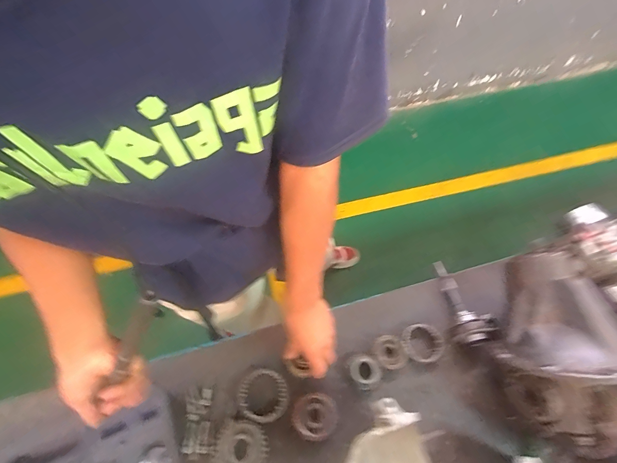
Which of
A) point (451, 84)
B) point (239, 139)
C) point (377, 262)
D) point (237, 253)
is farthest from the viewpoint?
point (451, 84)

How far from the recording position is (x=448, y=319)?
1.866ft

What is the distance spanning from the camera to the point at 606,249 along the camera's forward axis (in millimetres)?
483

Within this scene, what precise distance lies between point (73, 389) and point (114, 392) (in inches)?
2.04

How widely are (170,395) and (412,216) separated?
4.545 feet

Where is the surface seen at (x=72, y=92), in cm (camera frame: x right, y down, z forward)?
(-14.7, -8.6, 18.1)

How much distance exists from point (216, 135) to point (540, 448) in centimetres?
64.3

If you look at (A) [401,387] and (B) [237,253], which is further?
(A) [401,387]

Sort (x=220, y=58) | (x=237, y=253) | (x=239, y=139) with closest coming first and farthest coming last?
(x=220, y=58) < (x=239, y=139) < (x=237, y=253)

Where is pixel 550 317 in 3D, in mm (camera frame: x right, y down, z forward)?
(368, 131, 443)

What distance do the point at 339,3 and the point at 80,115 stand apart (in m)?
0.195

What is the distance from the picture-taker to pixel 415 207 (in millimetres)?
1599

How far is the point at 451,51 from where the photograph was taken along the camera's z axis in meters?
1.649

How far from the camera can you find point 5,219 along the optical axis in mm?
246

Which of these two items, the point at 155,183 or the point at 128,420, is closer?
the point at 155,183

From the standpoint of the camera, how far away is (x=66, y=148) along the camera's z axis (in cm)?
20.7

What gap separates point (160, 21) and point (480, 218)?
166.2 centimetres

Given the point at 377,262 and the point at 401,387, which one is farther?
the point at 377,262

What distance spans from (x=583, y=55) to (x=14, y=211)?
2.718 metres

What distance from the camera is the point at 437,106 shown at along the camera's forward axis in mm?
2027

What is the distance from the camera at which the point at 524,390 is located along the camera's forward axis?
44.0cm

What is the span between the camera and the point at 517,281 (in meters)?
0.492

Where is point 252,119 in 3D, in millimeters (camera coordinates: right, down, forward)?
(-47, -94, 245)
